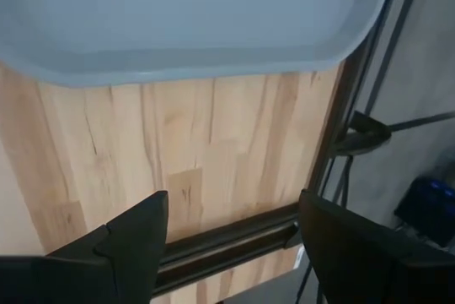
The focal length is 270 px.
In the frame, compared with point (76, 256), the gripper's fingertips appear higher.
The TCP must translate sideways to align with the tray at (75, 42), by 10.7 cm left.
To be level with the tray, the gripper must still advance 11.8 cm.
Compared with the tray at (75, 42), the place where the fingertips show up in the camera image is lower.
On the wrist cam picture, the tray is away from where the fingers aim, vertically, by 6.2 cm up.
